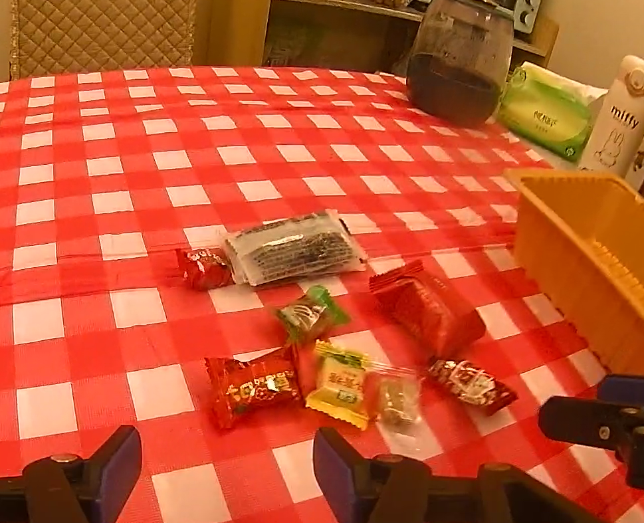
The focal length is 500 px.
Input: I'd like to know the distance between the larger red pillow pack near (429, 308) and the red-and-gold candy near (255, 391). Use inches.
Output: 4 inches
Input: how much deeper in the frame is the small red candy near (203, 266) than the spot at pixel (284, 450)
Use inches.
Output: 2 inches
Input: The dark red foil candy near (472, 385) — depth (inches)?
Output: 9 inches
